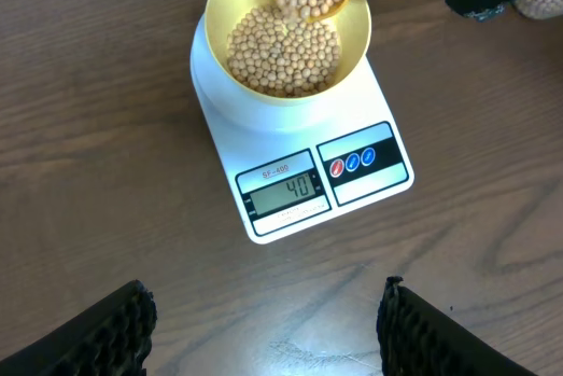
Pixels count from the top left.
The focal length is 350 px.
Could you tell me the side and height adjustment to line the gripper up with the scoop at pixel (313, 18) (meters)? Number only. Count left and up as positive. -0.029, 0.068
If the gripper were to line up with the pale-yellow bowl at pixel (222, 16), would it shift left or right? left
how far left-right is the white scale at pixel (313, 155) relative to the hand
(Unit: meters) Number only. Positive means left. -0.037
How much does the wrist need to advance for the fingertips to be even with the pale-yellow bowl (meters)? Number only. 0.220
